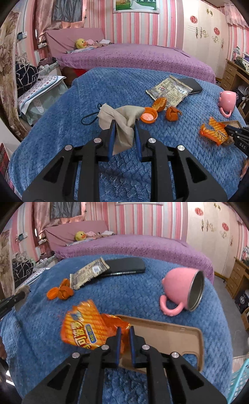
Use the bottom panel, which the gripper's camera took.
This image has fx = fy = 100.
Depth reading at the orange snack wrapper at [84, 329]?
0.111 m
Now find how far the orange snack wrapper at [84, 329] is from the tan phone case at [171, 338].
0.118 m
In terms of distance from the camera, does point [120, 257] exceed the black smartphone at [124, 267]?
yep
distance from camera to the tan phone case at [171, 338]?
0.117 m
